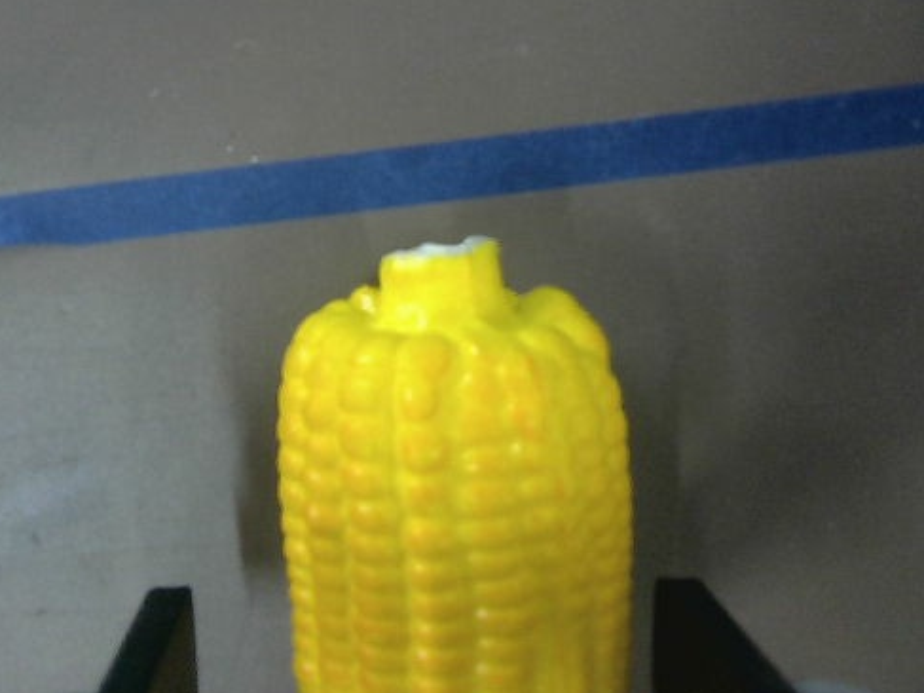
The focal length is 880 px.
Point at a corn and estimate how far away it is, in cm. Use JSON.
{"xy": [454, 456], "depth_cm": 11.4}
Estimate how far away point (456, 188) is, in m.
0.15
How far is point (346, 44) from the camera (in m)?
0.14
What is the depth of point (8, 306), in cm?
15.5
